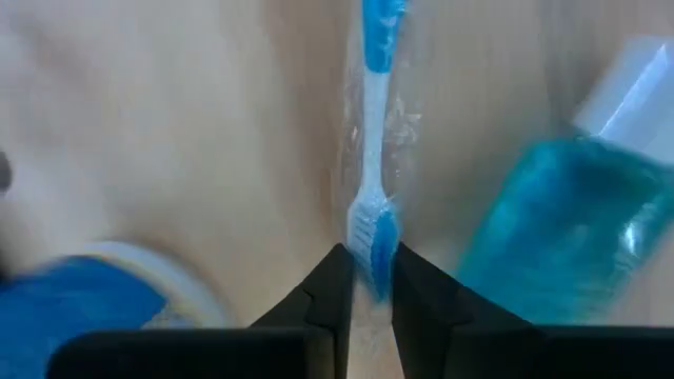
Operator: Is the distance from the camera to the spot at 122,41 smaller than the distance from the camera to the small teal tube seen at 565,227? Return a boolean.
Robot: false
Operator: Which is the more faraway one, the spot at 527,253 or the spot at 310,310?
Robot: the spot at 527,253
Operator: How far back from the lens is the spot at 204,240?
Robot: approx. 142 mm
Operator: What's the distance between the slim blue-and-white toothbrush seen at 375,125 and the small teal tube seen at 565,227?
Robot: approx. 58 mm
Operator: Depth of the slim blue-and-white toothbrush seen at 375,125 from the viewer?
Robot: approx. 103 mm
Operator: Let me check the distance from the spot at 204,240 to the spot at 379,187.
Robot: approx. 81 mm
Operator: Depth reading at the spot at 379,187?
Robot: approx. 104 mm
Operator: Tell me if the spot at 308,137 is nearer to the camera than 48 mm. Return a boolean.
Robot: false
